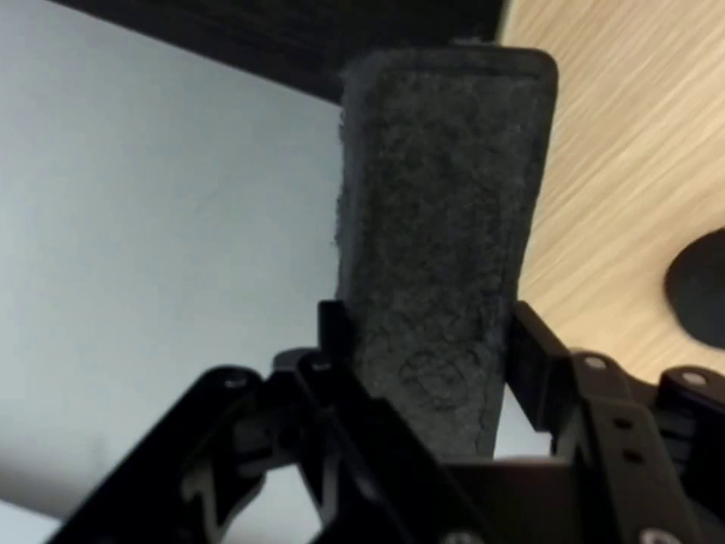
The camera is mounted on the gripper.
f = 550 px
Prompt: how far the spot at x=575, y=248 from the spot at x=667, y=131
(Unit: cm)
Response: 6.8 cm

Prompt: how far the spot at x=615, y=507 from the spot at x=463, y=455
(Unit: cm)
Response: 9.1 cm

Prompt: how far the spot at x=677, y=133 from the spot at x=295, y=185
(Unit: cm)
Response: 49.8 cm

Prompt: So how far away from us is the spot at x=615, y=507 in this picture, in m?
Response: 0.077 m

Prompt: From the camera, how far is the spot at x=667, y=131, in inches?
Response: 9.9 in

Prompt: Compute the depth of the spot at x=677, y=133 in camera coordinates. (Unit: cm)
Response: 25.2 cm

